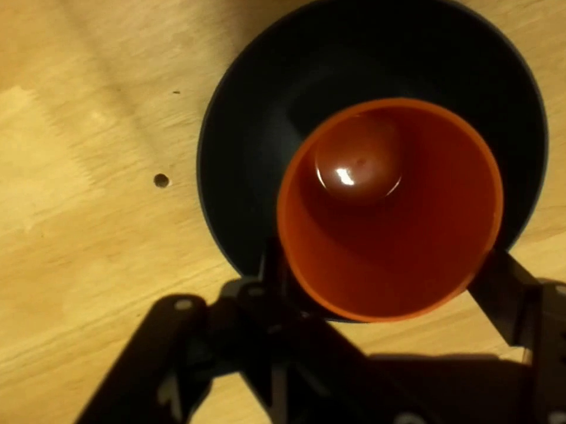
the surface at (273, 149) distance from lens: 25.6 centimetres
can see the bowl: yes
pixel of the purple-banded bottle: not in view
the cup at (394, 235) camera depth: 19.8 centimetres
